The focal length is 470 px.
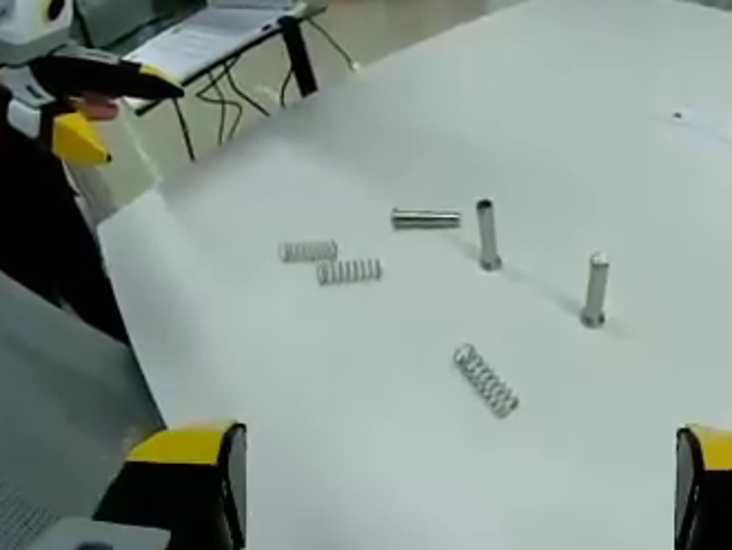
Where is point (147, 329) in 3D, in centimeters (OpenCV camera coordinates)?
(-19.9, 5.2, 39.2)

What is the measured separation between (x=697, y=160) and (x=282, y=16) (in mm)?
510

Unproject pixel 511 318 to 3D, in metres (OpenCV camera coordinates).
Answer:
(0.096, 0.030, 0.304)

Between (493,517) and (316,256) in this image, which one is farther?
(316,256)

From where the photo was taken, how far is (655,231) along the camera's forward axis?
31.8 cm

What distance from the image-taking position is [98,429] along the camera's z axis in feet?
0.964

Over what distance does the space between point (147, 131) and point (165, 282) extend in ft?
10.482

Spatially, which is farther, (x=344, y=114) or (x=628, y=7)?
(x=628, y=7)

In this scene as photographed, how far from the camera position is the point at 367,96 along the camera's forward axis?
62.8 centimetres

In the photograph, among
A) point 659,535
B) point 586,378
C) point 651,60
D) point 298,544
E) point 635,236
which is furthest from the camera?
point 651,60

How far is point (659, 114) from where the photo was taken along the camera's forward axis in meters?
0.434

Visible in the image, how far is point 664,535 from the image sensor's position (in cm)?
17.6

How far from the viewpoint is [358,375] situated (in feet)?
1.004

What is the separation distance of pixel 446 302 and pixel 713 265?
204mm

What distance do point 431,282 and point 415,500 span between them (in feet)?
0.538

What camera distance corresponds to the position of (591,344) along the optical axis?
0.271 meters

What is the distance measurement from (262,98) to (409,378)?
2911 millimetres

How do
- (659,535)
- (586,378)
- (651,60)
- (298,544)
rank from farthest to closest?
(651,60)
(586,378)
(298,544)
(659,535)

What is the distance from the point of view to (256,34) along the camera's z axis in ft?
1.705

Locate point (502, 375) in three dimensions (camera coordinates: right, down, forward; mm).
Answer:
(82, 63, 276)

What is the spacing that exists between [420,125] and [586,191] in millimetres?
225

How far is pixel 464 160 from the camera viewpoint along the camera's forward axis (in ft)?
1.481

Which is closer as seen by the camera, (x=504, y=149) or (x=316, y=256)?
(x=316, y=256)
